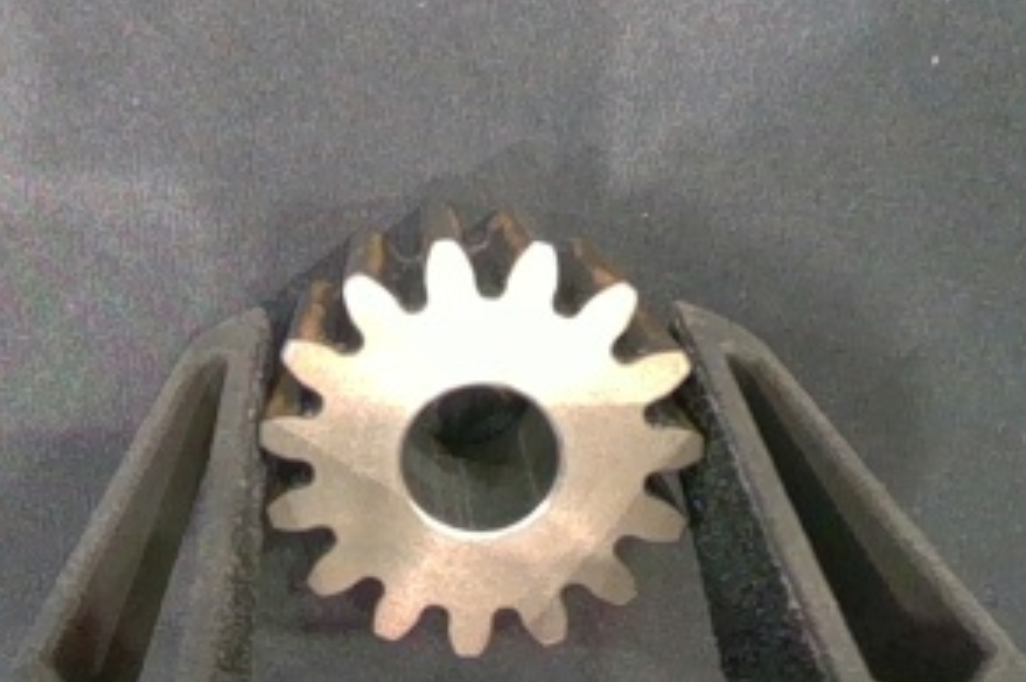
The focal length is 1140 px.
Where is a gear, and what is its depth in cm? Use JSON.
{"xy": [456, 484], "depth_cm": 11.8}
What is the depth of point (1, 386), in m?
0.13
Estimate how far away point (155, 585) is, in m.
0.09
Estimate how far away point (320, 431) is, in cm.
10.9
